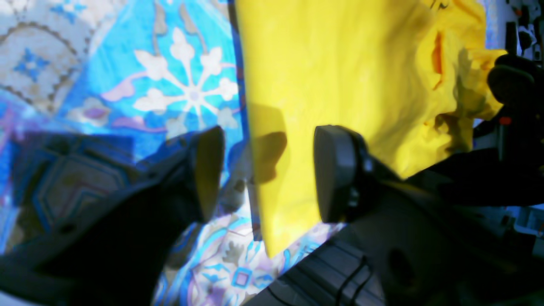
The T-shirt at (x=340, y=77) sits 18.4 centimetres from the camera.
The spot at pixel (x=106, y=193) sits 11.3 centimetres from the camera.
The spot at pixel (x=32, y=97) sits 9.4 centimetres from the camera.
